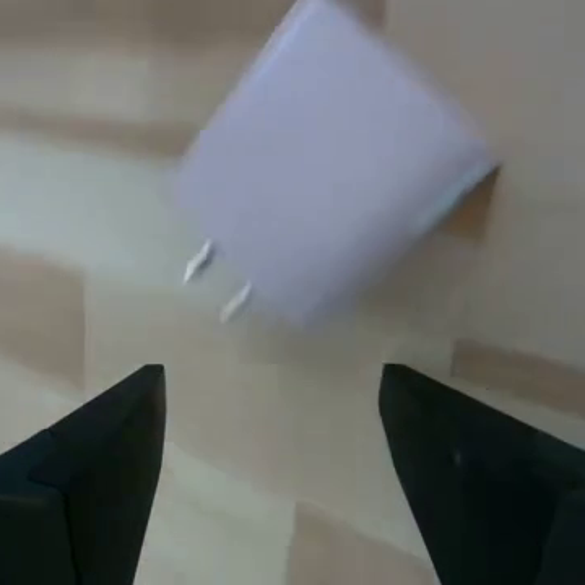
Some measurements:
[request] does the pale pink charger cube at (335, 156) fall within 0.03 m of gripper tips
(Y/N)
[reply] N
